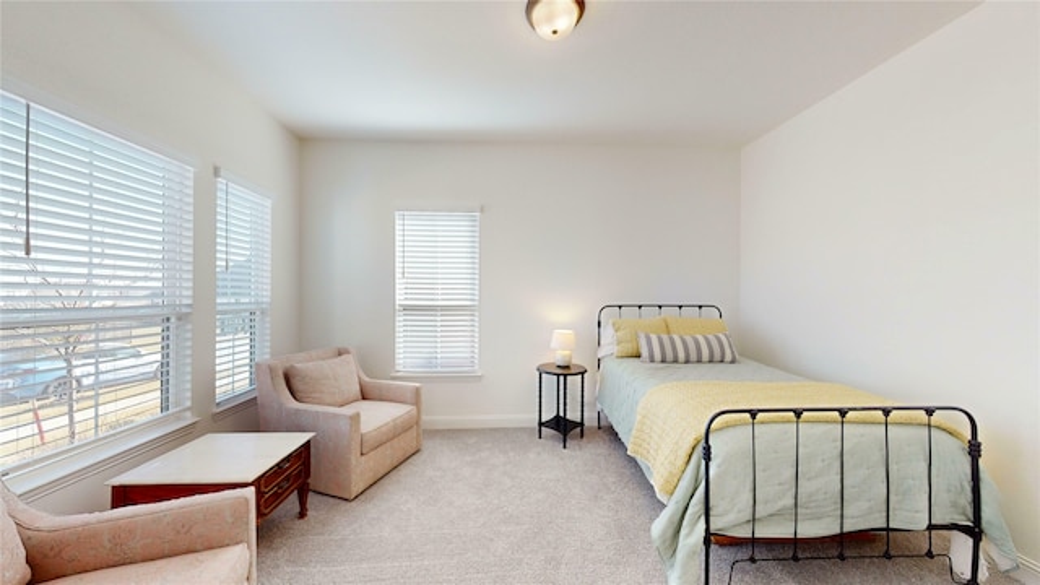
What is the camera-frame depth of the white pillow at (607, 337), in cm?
368.0
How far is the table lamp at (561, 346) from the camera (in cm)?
353.3
